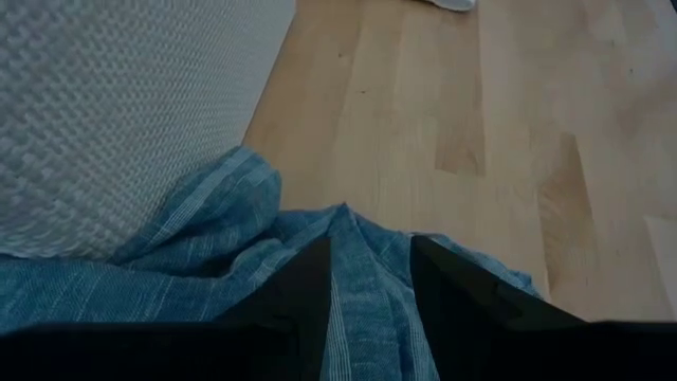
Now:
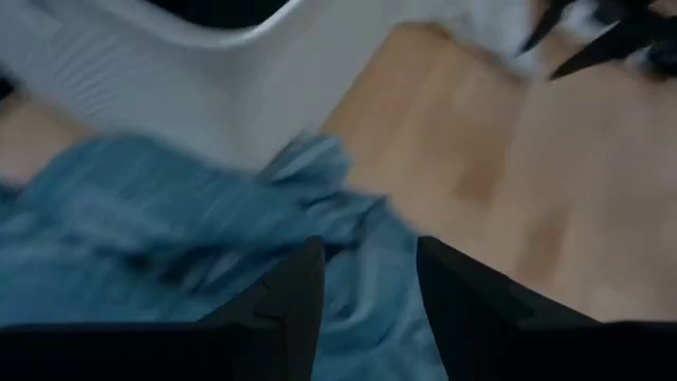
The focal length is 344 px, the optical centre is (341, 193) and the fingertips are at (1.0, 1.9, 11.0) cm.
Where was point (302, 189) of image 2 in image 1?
[208, 243]
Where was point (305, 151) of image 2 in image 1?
[207, 177]
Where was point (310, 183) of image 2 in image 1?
[222, 227]
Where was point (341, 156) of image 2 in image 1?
[265, 165]
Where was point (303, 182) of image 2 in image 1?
[208, 232]
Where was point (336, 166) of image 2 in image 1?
[262, 182]
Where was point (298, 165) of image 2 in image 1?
[196, 203]
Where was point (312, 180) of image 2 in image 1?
[225, 219]
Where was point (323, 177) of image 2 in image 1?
[244, 203]
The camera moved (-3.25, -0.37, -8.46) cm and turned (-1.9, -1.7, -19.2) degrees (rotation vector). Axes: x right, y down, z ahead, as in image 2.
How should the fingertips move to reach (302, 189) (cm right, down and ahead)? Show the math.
In image 1: (208, 243)
Lens distortion: small
With the camera's turn undone = (208, 243) rotated by (1.9, 1.7, 19.2) degrees = (213, 187)
Shift in x = 213 - 302 = -89 px
Pixels from centre = 213 - 341 = -128 px
Depth = (focal length · move right - pixels from centre · move ahead) / shift = (344 · (-3.25) - (-128) · (-8.46)) / (-89) = (-1118 - 1082.88) / (-89) = -2200.88 / (-89) = 24.7 cm
Right of the camera = (x - centre x) · depth / focal length = (302 - 341) · 24.7 / 344 = -2.8 cm
Down from the camera = (y - centre y) · depth / focal length = (189 - 193) · 24.7 / 344 = -0.3 cm
From the fingertips = (right, down, depth) - fingertips = (-2.8, -0.3, 24.7) - (1.0, 1.9, 11.0) = (-3.8, -2.2, 13.7) cm
Between the fingers? no
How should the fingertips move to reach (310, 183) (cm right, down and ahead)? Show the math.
In image 1: (222, 227)
Lens distortion: small
With the camera's turn undone = (222, 227) rotated by (1.9, 1.7, 19.2) degrees = (231, 177)
Shift in x = 231 - 310 = -79 px
Pixels from centre = 231 - 341 = -110 px
Depth = (focal length · move right - pixels from centre · move ahead) / shift = (344 · (-3.25) - (-110) · (-8.46)) / (-79) = (-1118 - 930.6) / (-79) = -2048.6 / (-79) = 25.9 cm
Right of the camera = (x - centre x) · depth / focal length = (310 - 341) · 25.9 / 344 = -2.3 cm
Down from the camera = (y - centre y) · depth / focal length = (183 - 193) · 25.9 / 344 = -0.8 cm
From the fingertips = (right, down, depth) - fingertips = (-2.3, -0.8, 25.9) - (1.0, 1.9, 11.0) = (-3.3, -2.7, 14.9) cm
Between the fingers? no
